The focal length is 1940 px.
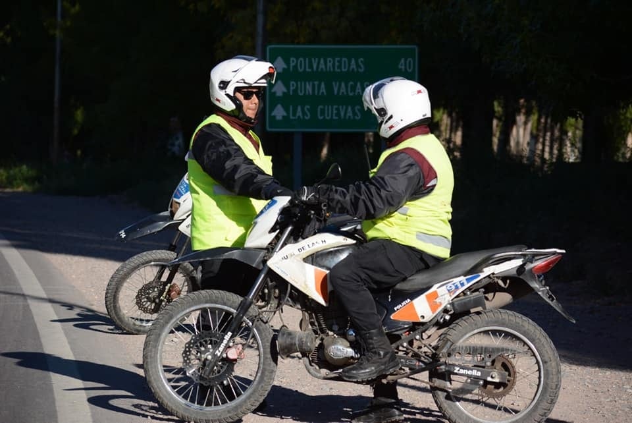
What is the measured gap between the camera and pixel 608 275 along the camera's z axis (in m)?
21.7

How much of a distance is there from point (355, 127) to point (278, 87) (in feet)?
4.24

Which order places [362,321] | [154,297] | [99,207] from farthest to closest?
[99,207]
[154,297]
[362,321]

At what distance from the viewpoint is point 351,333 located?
412 inches

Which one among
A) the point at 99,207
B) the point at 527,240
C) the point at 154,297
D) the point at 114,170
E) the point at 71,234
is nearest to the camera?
the point at 154,297

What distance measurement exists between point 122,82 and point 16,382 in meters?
53.2

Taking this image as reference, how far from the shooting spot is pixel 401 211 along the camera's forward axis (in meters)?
10.6

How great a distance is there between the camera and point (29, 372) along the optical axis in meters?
13.7

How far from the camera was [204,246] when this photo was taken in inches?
441

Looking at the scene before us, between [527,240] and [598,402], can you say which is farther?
[527,240]

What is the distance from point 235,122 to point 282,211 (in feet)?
3.28

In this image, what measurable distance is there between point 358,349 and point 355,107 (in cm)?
1856

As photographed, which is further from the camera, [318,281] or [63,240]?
[63,240]

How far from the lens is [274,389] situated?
13014mm

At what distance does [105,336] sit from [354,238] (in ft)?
19.8

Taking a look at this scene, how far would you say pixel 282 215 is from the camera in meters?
10.6

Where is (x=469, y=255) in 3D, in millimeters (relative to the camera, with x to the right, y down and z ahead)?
(826, 240, 10442)

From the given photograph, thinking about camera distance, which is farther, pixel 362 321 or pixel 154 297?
pixel 154 297

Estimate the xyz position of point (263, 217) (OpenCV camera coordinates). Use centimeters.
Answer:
(-29, 3, 1063)

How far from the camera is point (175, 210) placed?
15.8m

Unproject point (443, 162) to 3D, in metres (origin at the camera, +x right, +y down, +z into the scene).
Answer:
(0.70, -0.27, 10.62)

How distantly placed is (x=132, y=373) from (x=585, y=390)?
3.19 metres

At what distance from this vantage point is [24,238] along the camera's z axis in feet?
104
